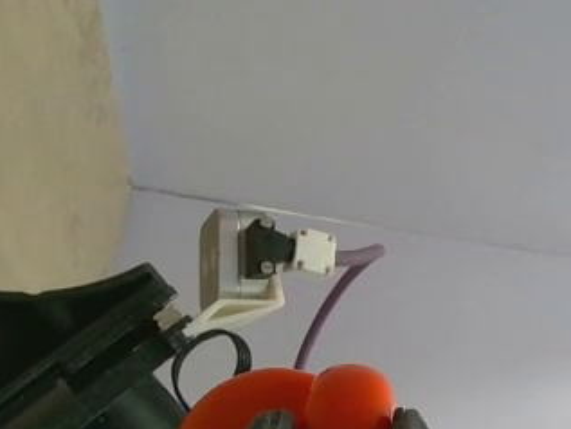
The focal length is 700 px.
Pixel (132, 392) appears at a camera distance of 26.5 centimetres.
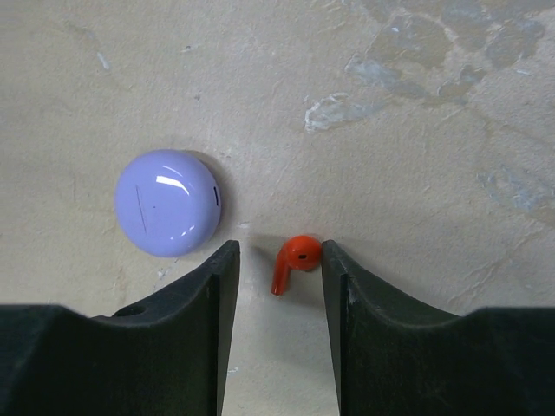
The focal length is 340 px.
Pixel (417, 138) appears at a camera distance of 13.8 centimetres.
